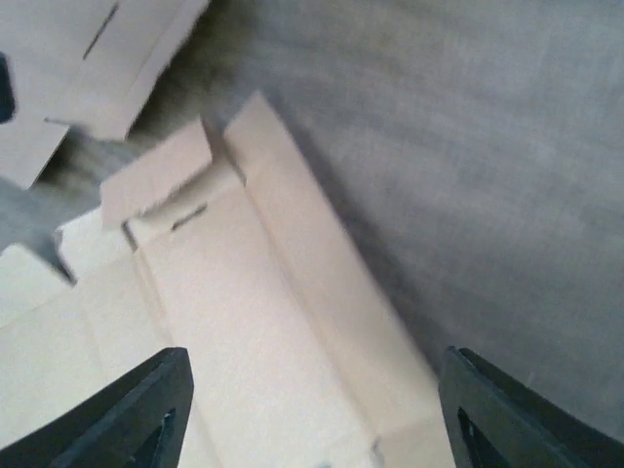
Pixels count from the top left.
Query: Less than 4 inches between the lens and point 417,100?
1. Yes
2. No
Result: 2
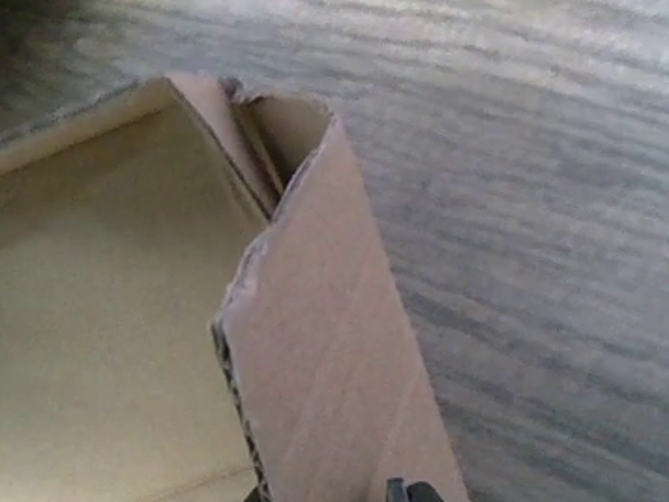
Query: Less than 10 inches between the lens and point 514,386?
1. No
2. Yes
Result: 2
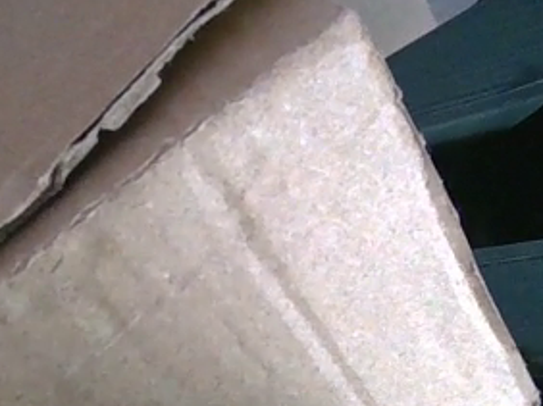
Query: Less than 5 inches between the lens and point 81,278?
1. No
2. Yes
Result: 2
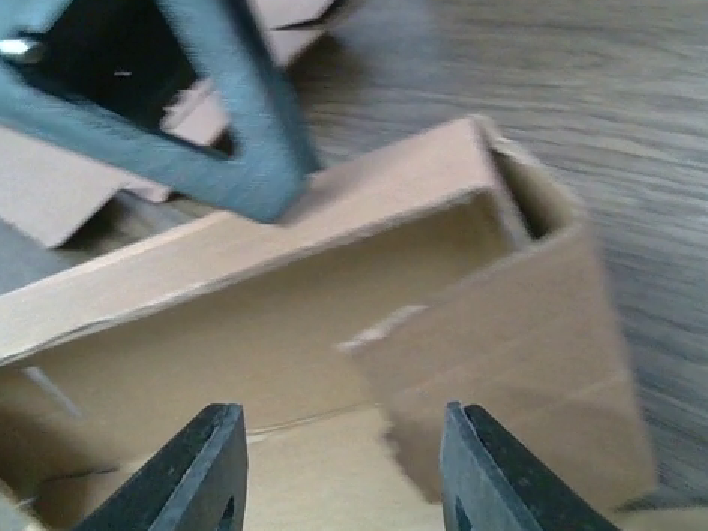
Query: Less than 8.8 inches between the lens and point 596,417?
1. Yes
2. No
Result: 1
